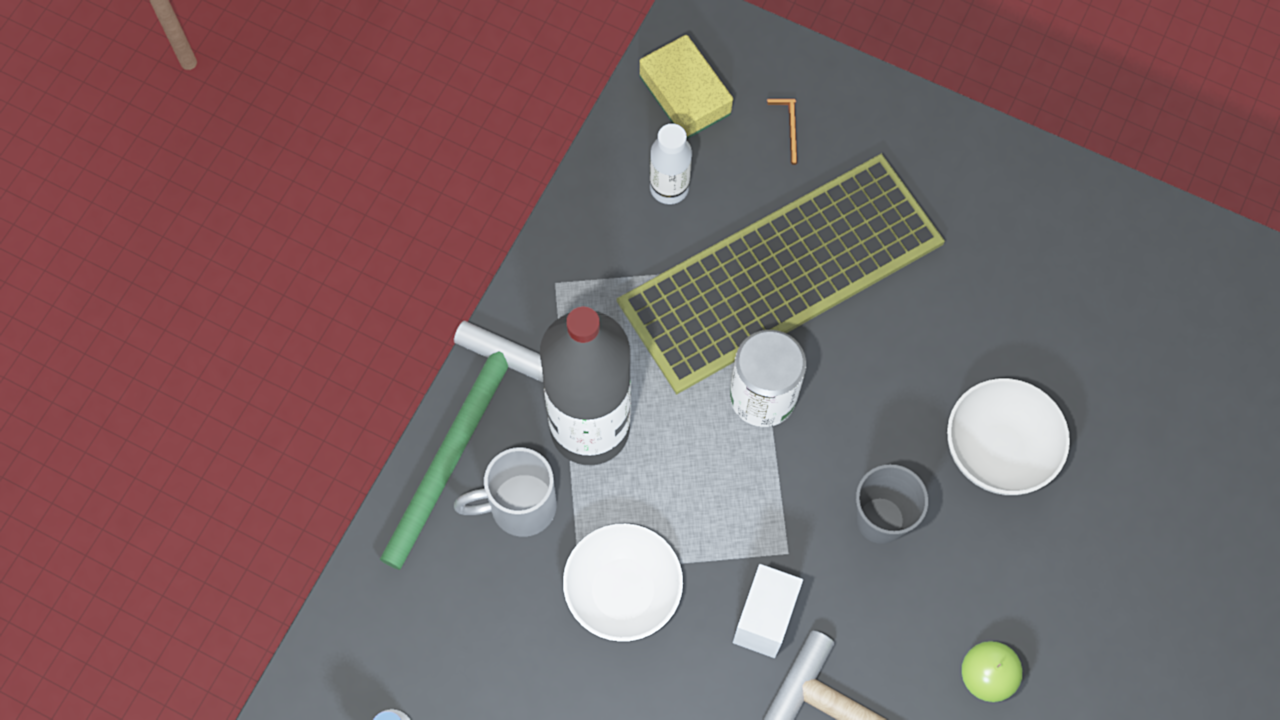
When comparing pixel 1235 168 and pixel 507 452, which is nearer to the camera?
pixel 507 452

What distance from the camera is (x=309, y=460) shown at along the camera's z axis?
2.650 meters

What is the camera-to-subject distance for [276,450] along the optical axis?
2.656 metres

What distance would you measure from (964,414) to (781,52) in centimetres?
50.0

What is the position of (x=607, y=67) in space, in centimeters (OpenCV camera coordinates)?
(-5.7, -51.4, 290.8)

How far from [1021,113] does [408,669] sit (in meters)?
1.650

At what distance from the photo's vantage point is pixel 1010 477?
1.798m

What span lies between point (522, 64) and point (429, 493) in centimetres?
132.0

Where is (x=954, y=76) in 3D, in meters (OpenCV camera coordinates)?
(0.552, -0.498, 2.906)

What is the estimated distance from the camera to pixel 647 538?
5.732 ft

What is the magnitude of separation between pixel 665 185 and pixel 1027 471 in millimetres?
511

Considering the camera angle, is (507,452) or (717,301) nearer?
(507,452)

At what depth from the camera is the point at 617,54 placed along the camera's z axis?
114.85 inches

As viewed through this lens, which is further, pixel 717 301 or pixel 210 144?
pixel 210 144

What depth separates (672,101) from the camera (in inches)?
75.61

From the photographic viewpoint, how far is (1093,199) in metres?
1.922

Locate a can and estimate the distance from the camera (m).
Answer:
(767, 377), 1.724 m

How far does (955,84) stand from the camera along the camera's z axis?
114.20 inches

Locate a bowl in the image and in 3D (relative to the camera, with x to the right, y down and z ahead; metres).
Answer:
[622,582], at (-0.019, 0.236, 1.754)
